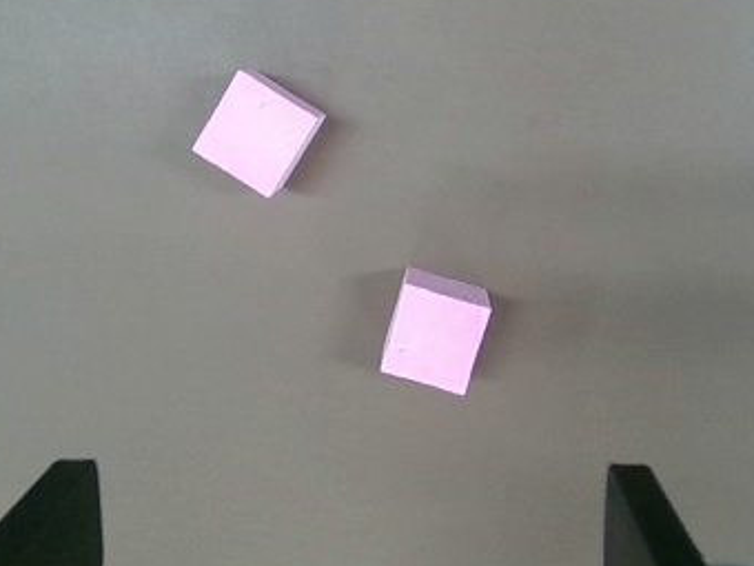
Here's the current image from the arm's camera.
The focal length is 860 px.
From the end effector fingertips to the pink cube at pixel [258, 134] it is 42.1cm.
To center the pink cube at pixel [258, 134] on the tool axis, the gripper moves 8.7cm to the left and 6.3cm up.
